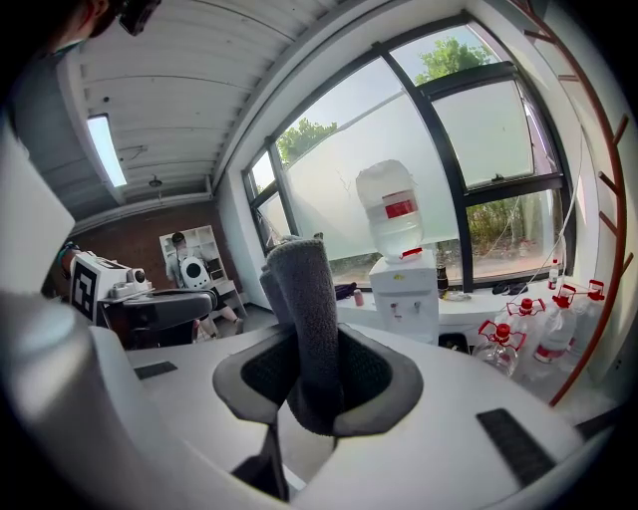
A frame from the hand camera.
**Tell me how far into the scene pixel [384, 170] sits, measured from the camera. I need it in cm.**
It's about 58.1cm away.

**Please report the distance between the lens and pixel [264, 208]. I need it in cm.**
It's roughly 240.1cm from the lens.

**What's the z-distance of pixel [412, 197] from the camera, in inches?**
Looks like 23.1in.

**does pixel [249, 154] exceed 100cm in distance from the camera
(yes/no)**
yes

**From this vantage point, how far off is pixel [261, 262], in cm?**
Depth: 254.5cm.

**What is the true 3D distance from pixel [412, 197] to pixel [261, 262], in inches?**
96.9in or so.

